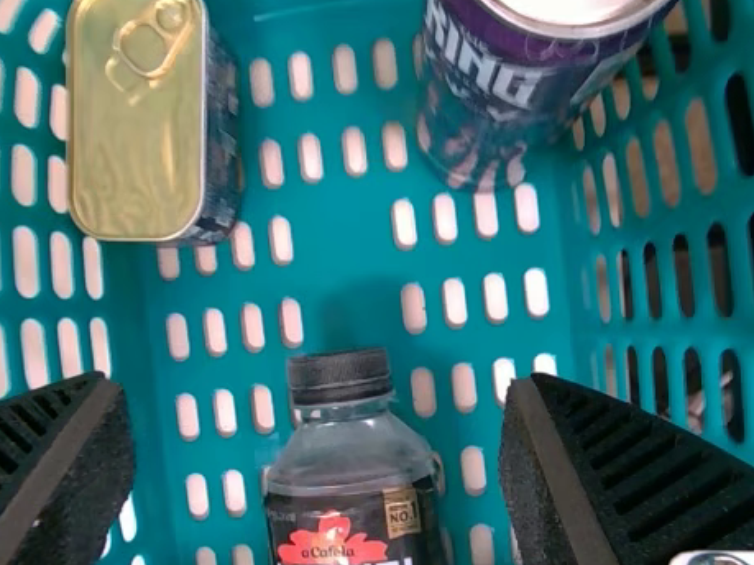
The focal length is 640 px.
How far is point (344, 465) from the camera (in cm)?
22.6
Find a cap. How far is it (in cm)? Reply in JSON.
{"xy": [357, 375], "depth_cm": 23.4}
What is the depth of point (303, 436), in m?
0.24
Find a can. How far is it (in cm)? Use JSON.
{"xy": [153, 138], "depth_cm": 24.3}
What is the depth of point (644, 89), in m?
0.20
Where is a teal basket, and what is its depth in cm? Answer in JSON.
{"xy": [664, 253], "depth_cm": 19.7}
